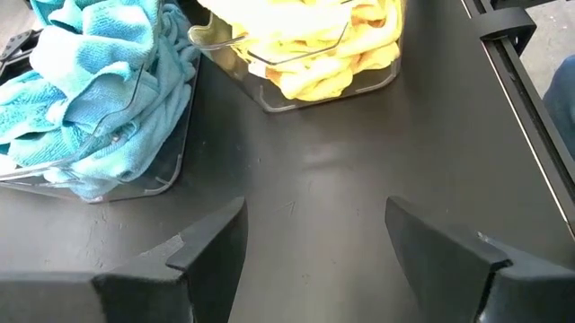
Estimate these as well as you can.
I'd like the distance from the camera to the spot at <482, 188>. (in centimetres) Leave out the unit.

21.0

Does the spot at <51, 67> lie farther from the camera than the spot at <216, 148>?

Nope

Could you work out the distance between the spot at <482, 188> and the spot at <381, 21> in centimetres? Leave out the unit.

14.6

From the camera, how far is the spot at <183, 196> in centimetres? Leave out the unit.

29.8

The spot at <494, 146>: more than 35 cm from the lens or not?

Nope

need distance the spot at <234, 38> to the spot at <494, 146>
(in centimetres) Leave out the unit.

21.5

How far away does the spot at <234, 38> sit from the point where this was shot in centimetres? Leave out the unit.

22.2

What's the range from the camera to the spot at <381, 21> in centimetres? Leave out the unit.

22.4

